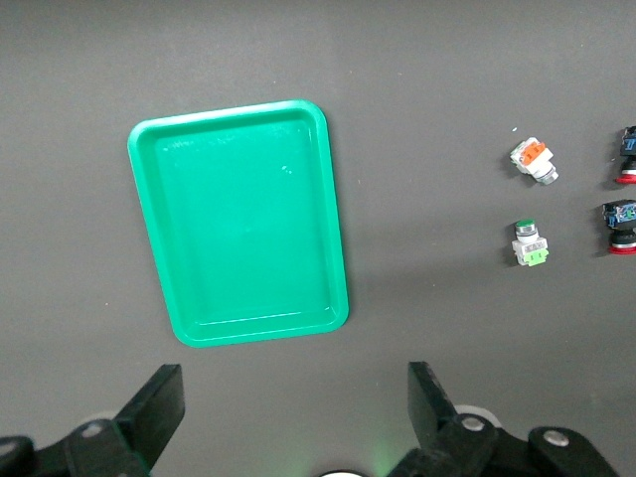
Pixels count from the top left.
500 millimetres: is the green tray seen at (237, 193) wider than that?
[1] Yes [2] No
2
